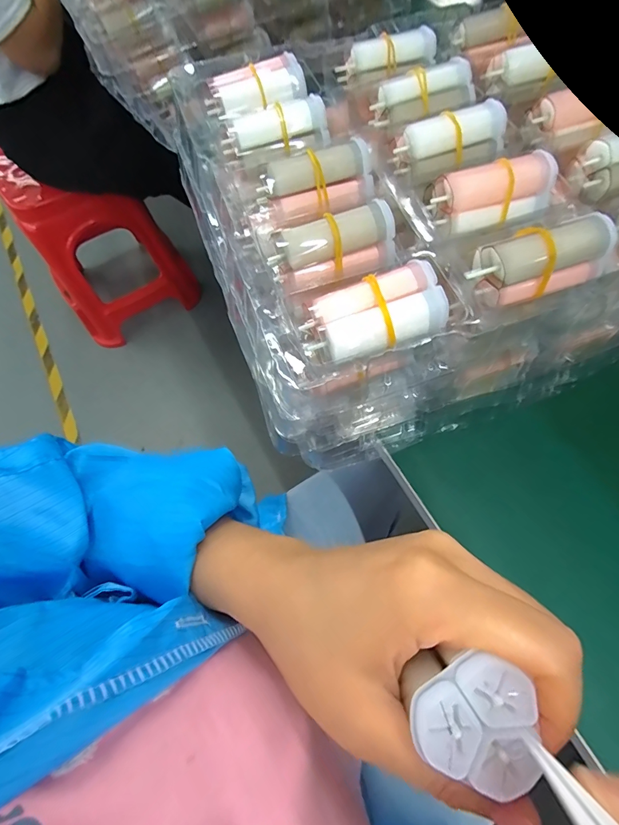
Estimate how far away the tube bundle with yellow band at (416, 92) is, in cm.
26.1
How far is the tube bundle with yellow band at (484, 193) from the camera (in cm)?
22.4
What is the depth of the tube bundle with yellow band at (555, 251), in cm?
20.2
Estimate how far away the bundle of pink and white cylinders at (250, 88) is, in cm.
27.0
